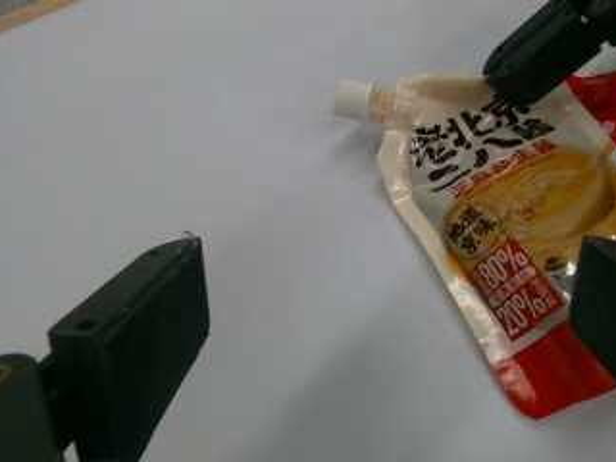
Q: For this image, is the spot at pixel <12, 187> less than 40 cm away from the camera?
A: Yes
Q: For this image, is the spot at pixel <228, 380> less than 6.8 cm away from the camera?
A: No
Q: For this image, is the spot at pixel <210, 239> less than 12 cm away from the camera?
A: No
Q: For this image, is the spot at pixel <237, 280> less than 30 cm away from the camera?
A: Yes
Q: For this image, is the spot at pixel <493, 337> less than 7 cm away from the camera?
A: No
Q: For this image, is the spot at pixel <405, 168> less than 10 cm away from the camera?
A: No
